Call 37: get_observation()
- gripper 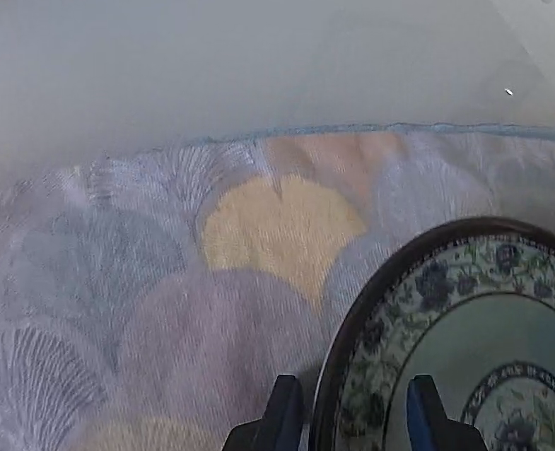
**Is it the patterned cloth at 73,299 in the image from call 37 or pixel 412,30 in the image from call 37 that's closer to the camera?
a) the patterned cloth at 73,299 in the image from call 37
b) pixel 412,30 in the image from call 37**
a

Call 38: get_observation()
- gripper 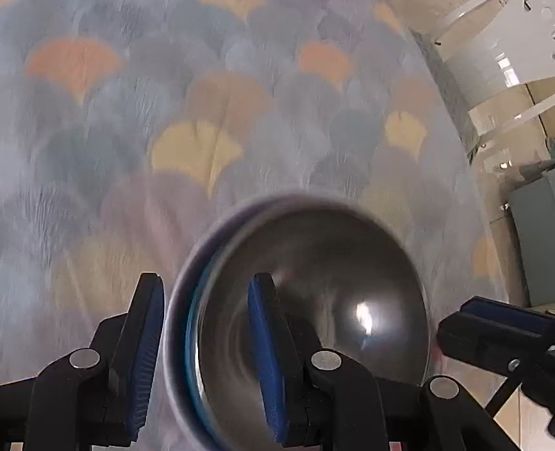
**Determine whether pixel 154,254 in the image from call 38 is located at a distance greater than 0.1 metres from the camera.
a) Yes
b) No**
a

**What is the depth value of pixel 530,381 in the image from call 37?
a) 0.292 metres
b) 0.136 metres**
b

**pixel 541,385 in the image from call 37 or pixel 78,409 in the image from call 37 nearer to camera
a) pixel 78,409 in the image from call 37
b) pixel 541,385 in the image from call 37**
a

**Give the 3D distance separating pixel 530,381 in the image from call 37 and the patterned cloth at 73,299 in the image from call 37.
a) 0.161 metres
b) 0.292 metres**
a

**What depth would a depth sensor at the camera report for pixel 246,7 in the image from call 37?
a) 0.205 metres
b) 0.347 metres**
a

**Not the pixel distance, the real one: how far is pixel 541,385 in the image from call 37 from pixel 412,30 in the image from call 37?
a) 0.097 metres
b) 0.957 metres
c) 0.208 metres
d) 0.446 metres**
c

